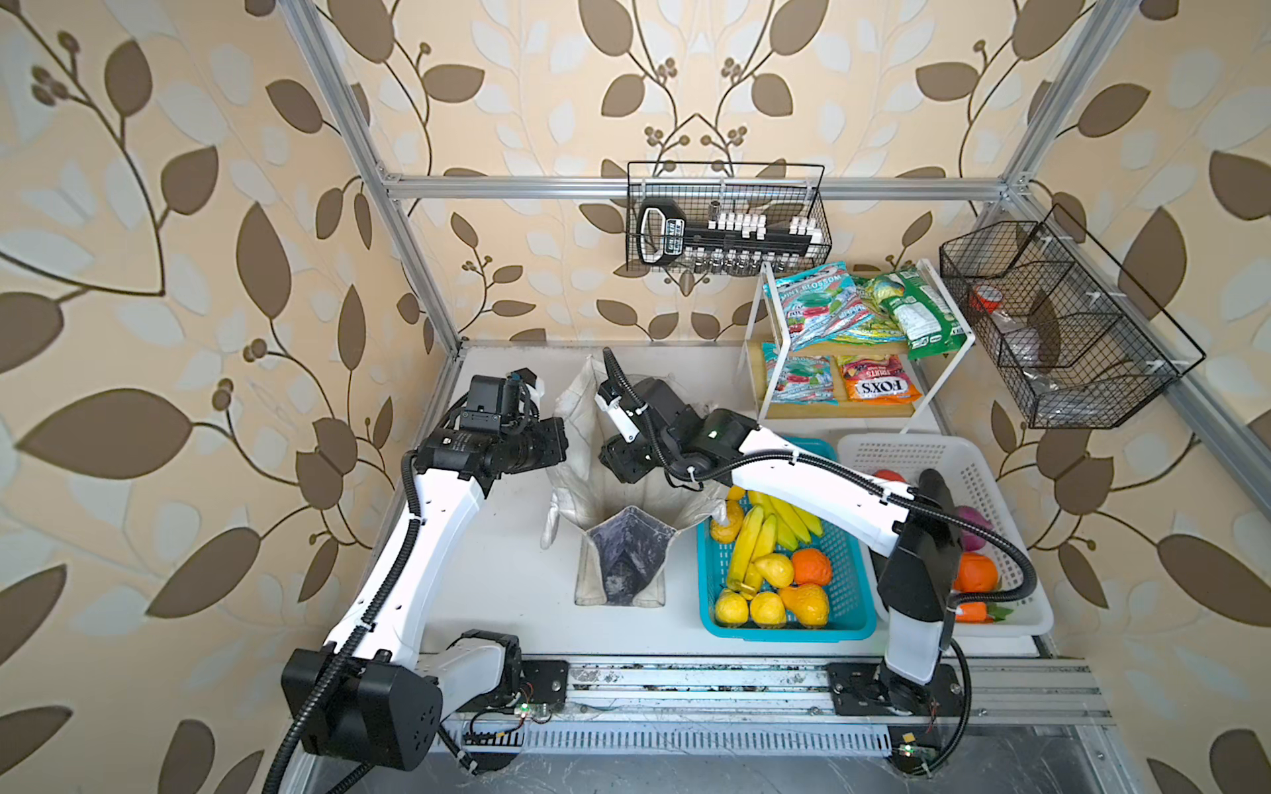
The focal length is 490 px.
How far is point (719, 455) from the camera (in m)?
0.55
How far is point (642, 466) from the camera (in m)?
0.70
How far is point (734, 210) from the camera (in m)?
0.98
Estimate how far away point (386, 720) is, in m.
0.38
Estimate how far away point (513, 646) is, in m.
0.68
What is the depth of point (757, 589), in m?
0.83
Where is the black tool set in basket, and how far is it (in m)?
(723, 242), 0.853 m
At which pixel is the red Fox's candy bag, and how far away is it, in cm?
(872, 381), 91.3 cm
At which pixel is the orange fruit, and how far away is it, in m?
(808, 565), 0.819 m
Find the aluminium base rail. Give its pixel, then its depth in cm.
(557, 693), 74.7 cm
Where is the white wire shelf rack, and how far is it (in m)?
(837, 345), 0.766 m
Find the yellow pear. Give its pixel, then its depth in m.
(809, 602), 0.781 m
